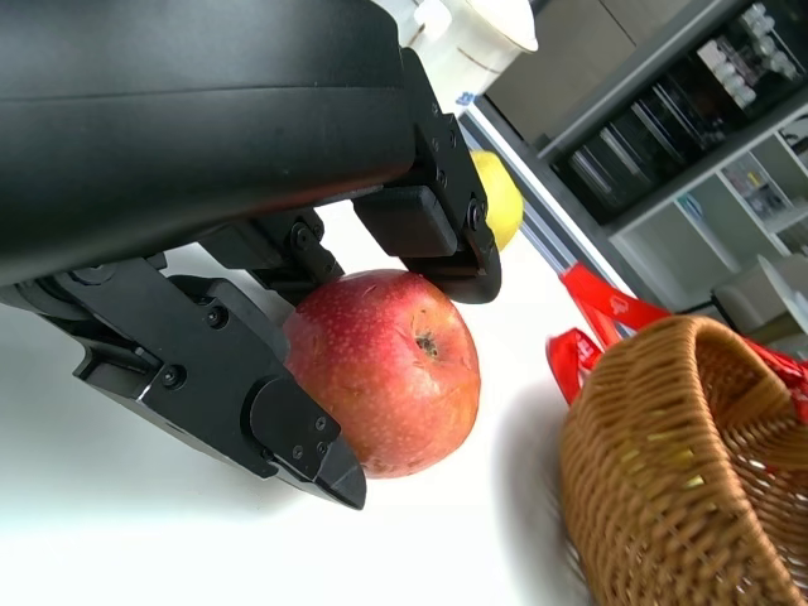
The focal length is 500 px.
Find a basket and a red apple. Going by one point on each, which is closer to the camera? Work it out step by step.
Basket: at (686, 441), depth ≈ 16.8 cm
Red apple: at (383, 354), depth ≈ 13.2 cm
Depths: 13.2 < 16.8
Answer: red apple
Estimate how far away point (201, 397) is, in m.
0.09
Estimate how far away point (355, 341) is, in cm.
13.3
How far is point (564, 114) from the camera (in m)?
3.33
